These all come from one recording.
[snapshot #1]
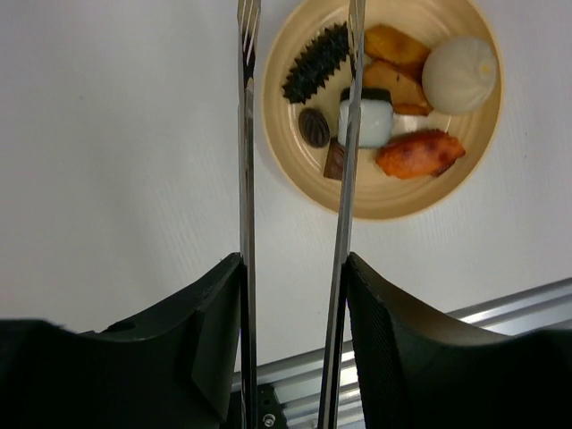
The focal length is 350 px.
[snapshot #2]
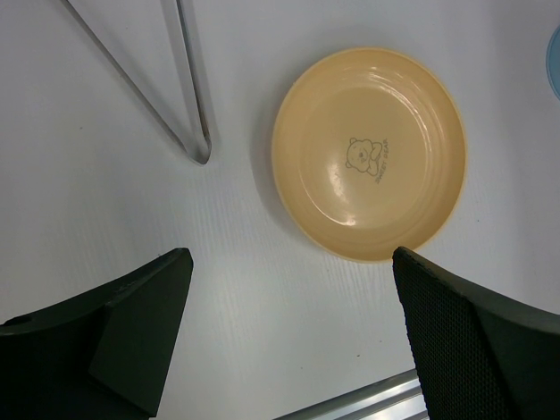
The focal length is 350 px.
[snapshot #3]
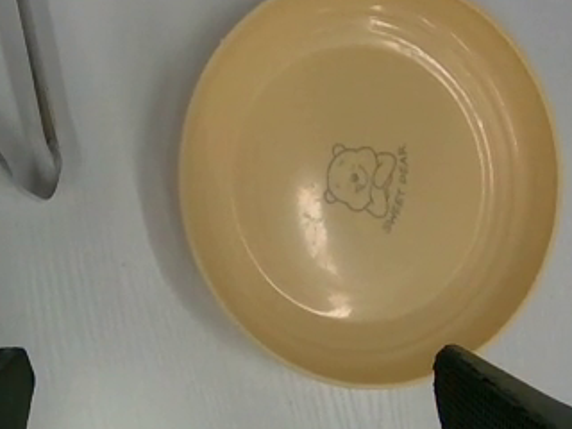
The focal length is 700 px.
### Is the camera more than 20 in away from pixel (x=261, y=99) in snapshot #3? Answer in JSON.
{"estimate": false}

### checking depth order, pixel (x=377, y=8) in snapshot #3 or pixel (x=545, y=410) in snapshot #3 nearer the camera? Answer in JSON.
{"estimate": "pixel (x=545, y=410) in snapshot #3"}

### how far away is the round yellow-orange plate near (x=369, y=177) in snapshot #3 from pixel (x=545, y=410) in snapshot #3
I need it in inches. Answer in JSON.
{"estimate_in": 10.1}

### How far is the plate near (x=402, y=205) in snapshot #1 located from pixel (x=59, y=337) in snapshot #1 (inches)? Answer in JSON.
{"estimate_in": 12.0}

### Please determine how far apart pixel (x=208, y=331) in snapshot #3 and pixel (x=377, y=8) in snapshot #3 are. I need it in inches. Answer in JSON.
{"estimate_in": 7.0}

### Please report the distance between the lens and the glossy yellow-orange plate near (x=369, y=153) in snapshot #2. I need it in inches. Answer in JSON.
{"estimate_in": 13.5}

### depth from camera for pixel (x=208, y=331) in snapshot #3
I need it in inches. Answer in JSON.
{"estimate_in": 13.1}

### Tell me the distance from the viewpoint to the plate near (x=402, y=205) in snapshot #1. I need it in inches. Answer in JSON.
{"estimate_in": 12.4}

